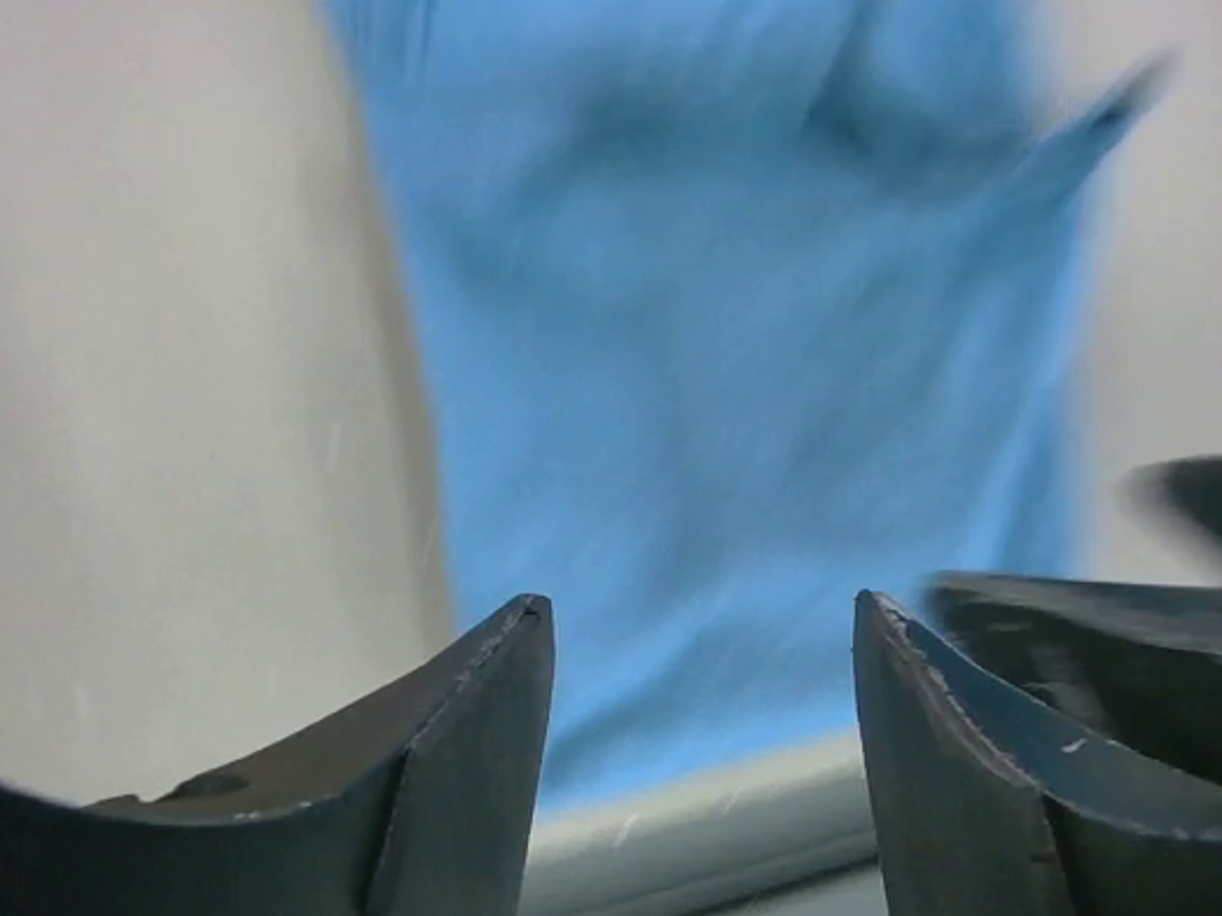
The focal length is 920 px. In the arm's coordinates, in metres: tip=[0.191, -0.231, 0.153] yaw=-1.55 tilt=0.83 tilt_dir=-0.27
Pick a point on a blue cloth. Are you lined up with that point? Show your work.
Blue cloth: at (737, 216)
Where the gripper would land if lowered straight down: (572, 522)
Gap right in the picture ≈ 0.053 m
Gap up in the picture ≈ 0.096 m
Picture right, in the arm's axes = (cos(yaw), sin(yaw)) = (cos(-1.55), sin(-1.55)) = (0.021, -1.000)
Picture up, in the arm's axes = (-sin(yaw), cos(yaw)) = (1.000, 0.021)
Move = gap right * picture right + gap up * picture up = 0.053 * (0.021, -1.000) + 0.096 * (1.000, 0.021) = (0.097, -0.051) m
Goal = tip + move = (0.191, -0.231) + (0.097, -0.051) = (0.288, -0.282) m
Length of the move = sqrt(0.097^2 + (-0.051)^2) = 0.110 m
Lined up (within 0.02 m)? 0.110 >= 0.02, so no
